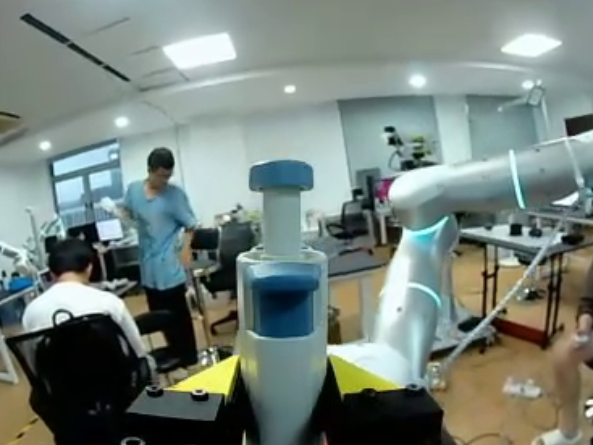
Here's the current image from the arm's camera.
Need depth of pixel (323, 107) from the camera.
526 cm
Tell me: pixel (519, 419) or pixel (555, 80), which is nearer the camera?
pixel (519, 419)
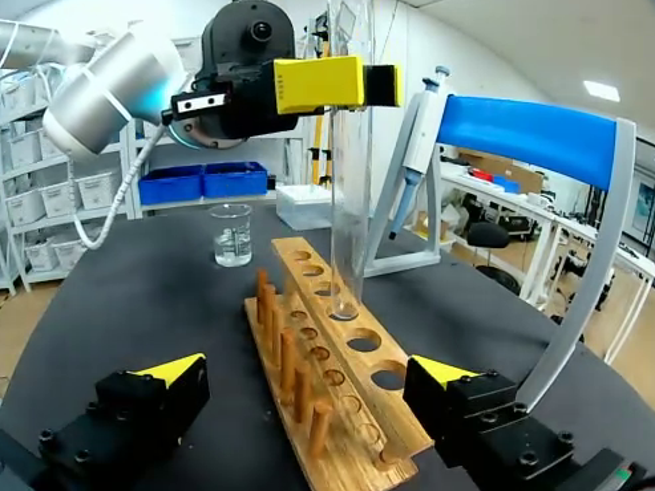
Need depth of the test tube at (350, 137) from the camera.
14 cm
Tell me: pixel (283, 463) or pixel (191, 198), which is nearer the camera?
pixel (283, 463)
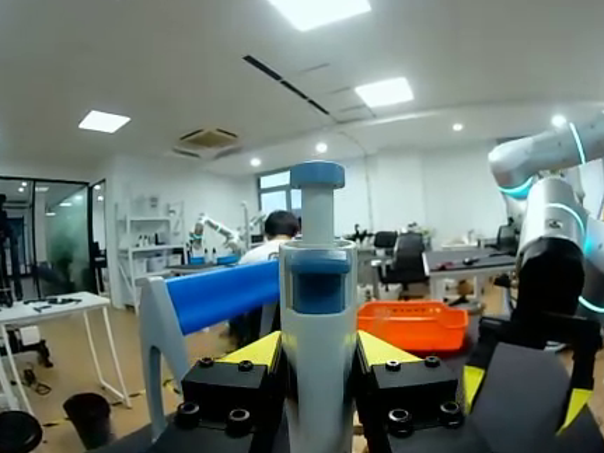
Need depth of pixel (74, 191) from the camera.
458 cm
Tell me: the pipette at (318, 391) or pixel (465, 68), which is nearer the camera?
the pipette at (318, 391)
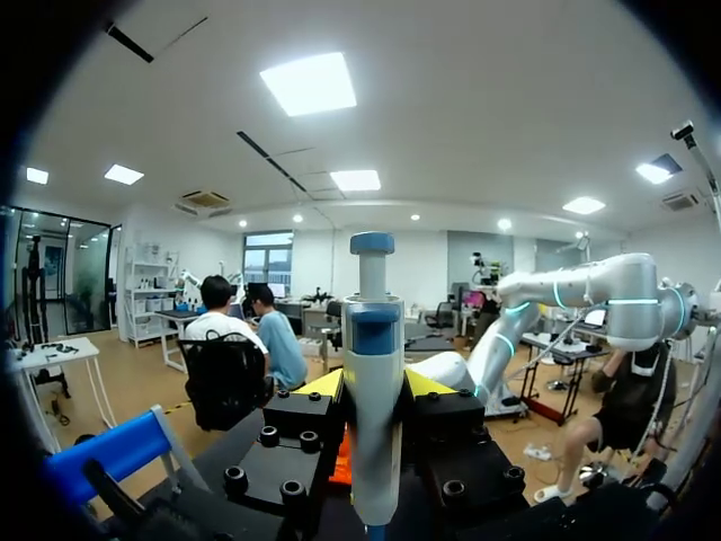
Need depth of pixel (480, 320) from the camera.
434 cm
Tell me: the pipette at (372, 418) or pixel (255, 92), which is nearer the camera?
the pipette at (372, 418)
